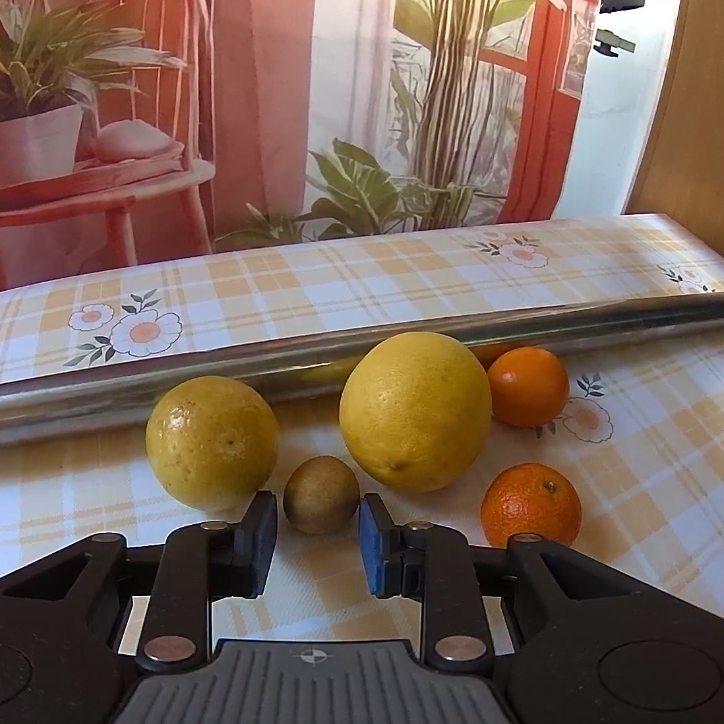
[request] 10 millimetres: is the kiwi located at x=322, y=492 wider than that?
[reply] yes
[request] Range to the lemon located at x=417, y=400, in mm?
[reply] 156 millimetres
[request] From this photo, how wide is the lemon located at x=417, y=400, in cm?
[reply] 5.6 centimetres
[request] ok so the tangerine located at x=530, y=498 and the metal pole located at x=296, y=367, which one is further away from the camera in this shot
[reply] the metal pole
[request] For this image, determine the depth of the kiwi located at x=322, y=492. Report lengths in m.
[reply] 0.155 metres
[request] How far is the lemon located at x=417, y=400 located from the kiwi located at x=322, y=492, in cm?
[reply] 4.2 centimetres
